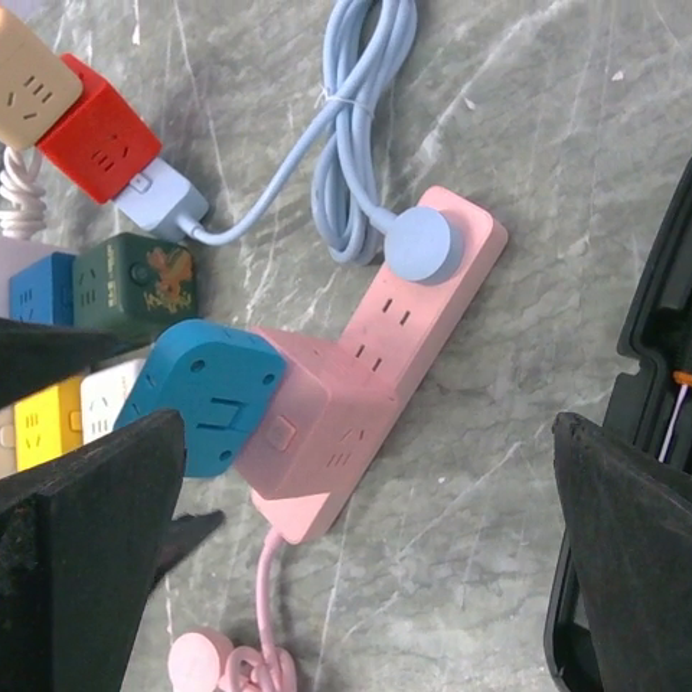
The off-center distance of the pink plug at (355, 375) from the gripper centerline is 1.1 cm to the left.
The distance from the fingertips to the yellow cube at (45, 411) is 32.2 cm.
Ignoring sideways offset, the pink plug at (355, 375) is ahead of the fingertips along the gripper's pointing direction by 9.9 cm.
